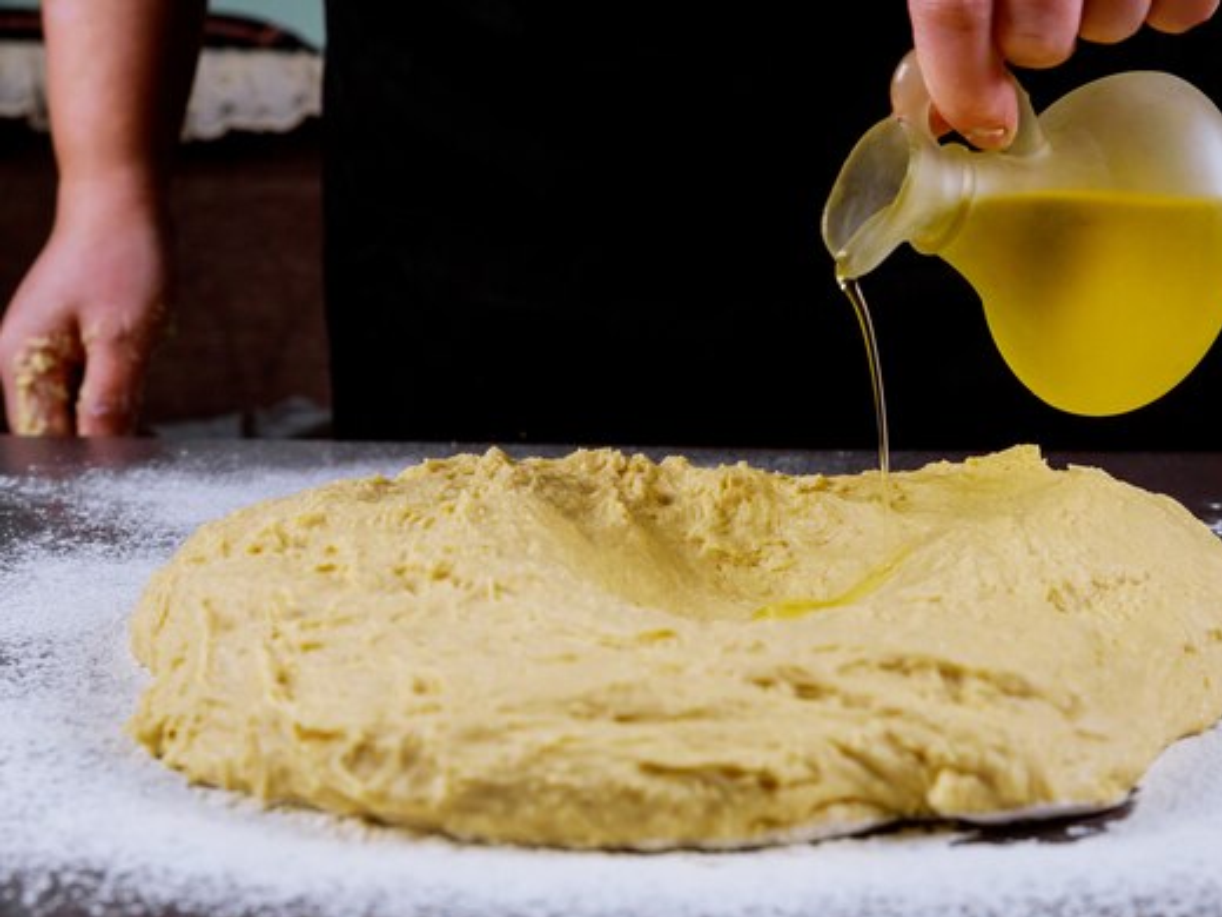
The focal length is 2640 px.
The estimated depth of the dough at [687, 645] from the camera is 64.3 cm.
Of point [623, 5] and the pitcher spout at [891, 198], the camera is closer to the pitcher spout at [891, 198].
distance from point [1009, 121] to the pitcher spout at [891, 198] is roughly 3.9 cm
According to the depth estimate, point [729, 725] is 62.4 cm from the camera.
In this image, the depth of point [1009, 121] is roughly 72.9 cm.
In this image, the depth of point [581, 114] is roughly 106.8 cm.
